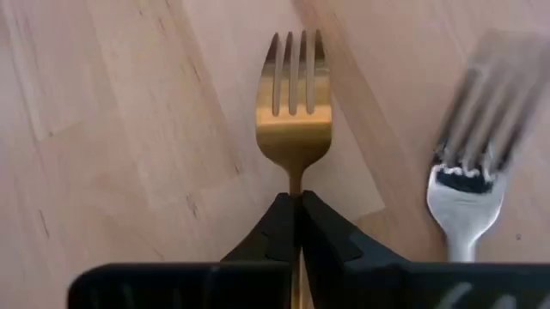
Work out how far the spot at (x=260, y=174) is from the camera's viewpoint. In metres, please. 0.093 m
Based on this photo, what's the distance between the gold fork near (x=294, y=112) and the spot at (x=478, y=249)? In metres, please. 0.068 m
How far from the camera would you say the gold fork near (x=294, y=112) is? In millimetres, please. 85 mm
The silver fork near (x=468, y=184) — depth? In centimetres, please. 8.1 cm
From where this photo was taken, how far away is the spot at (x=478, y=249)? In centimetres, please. 8.1 cm
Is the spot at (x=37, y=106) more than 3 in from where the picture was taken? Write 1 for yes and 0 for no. 1
